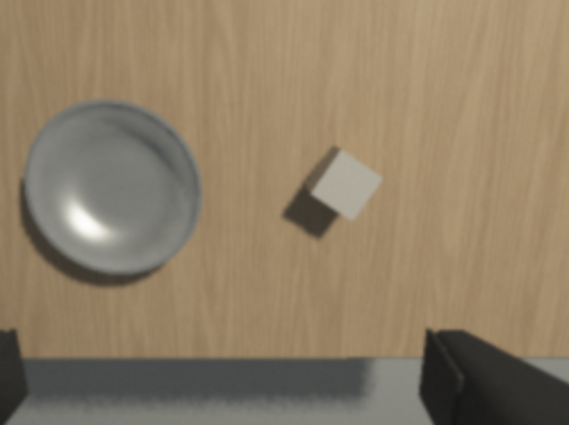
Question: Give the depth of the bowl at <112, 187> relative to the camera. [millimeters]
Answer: Approx. 386 mm

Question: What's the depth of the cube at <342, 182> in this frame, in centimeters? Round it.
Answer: Approx. 36 cm

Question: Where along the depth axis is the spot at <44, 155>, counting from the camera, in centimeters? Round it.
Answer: Approx. 36 cm

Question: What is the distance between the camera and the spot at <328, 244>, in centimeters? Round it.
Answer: Approx. 41 cm

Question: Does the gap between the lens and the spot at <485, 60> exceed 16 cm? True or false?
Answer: True

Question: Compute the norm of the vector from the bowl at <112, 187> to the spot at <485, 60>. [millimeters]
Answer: Approx. 299 mm

